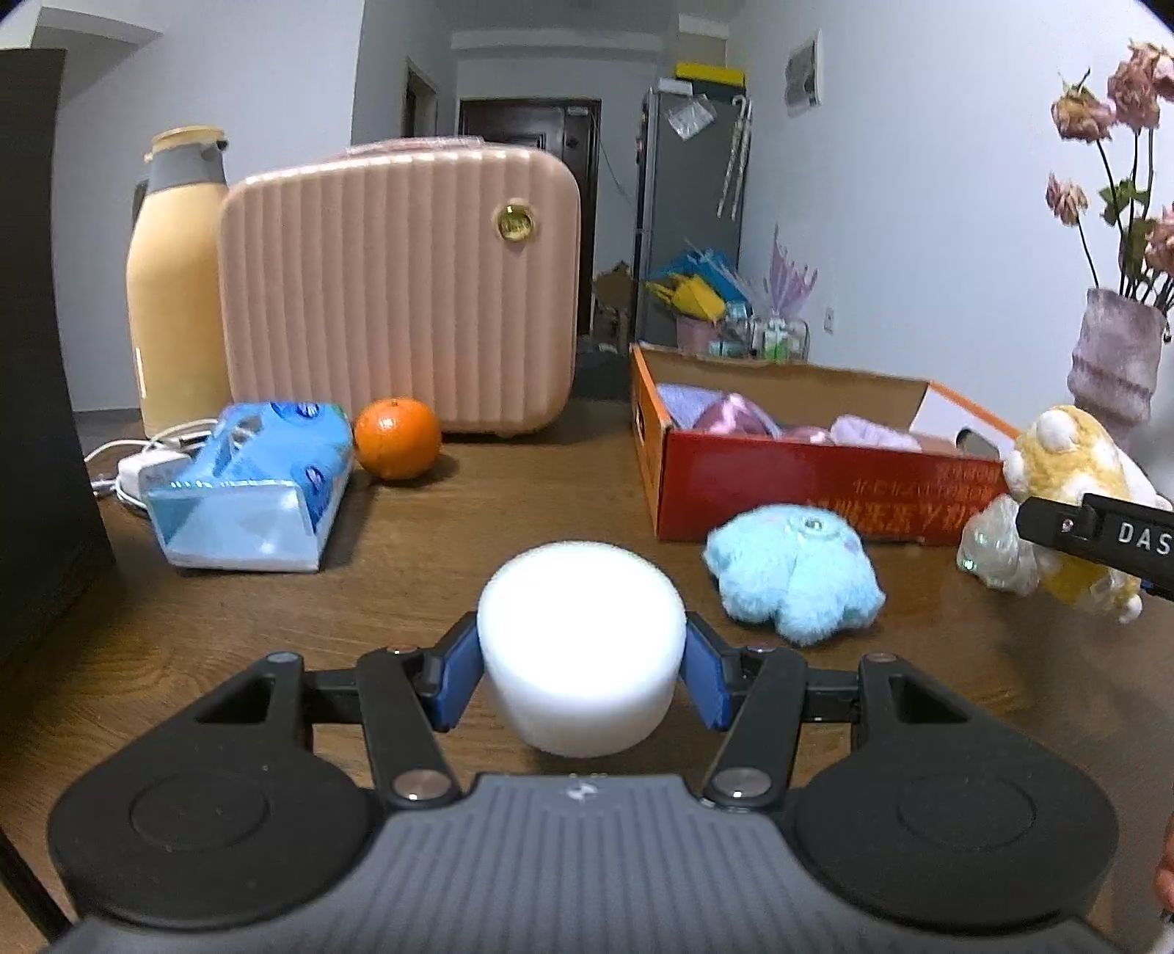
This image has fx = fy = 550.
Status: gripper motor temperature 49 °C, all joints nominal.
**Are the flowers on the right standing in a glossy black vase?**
No, the vase is pale purple.

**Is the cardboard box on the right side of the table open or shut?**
The cardboard box is open at the top.

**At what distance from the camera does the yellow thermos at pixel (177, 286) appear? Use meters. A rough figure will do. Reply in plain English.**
I'd estimate 0.37 metres.

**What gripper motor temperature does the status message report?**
49 °C.

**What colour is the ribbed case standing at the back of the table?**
Light pink.

